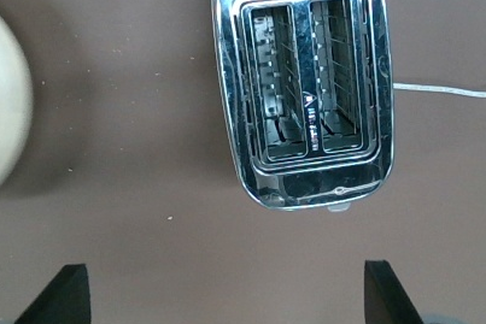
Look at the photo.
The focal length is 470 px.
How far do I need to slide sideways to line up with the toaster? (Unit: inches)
2.2 inches to the right.

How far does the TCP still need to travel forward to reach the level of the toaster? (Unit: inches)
I'd say 10.5 inches.

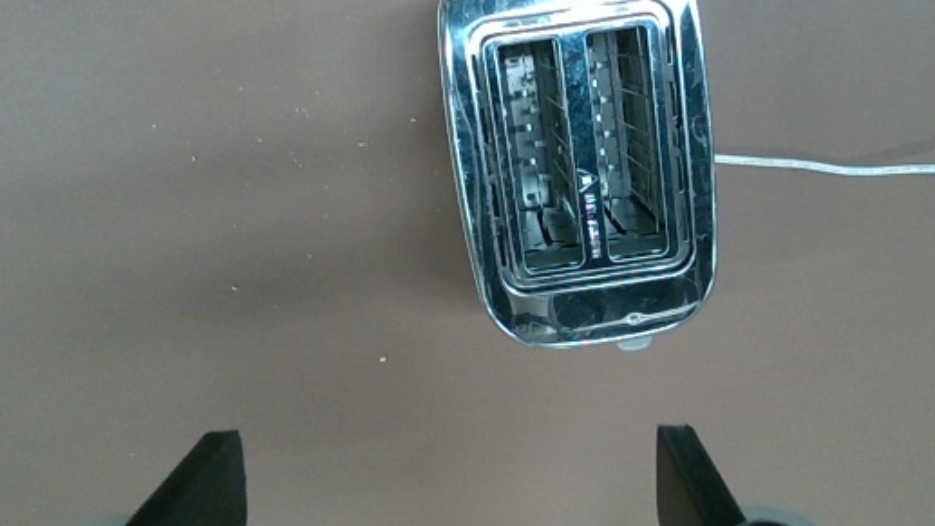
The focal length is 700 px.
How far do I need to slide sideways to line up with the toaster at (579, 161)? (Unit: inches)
2.5 inches to the right.

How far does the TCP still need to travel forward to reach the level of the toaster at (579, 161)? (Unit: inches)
I'd say 10.4 inches.

